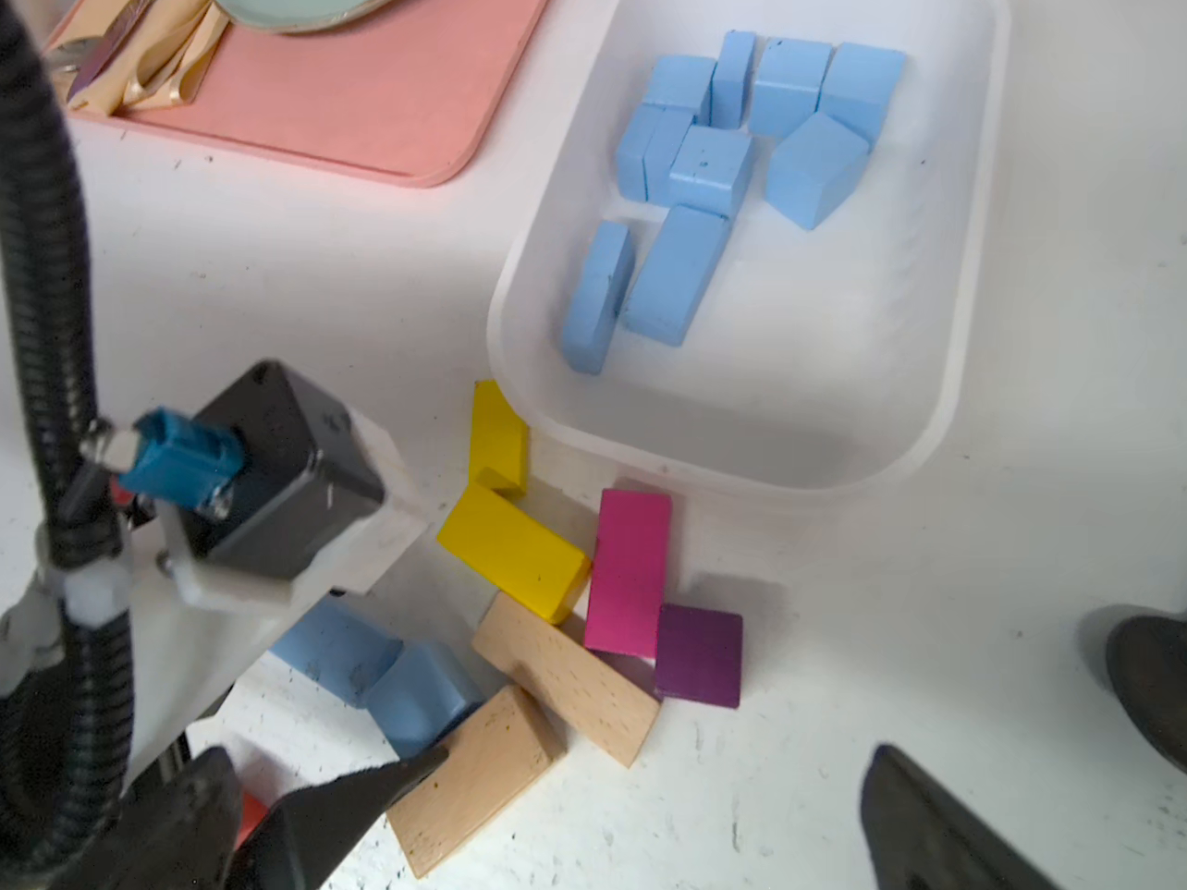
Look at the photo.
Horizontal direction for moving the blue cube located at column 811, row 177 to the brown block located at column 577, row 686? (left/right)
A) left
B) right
A) left
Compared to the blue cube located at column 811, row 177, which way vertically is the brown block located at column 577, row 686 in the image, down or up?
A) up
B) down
B) down
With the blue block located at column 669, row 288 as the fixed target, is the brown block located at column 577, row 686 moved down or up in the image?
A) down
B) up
B) up
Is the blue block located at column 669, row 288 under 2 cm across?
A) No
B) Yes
A) No
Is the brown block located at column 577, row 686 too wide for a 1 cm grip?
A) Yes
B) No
A) Yes
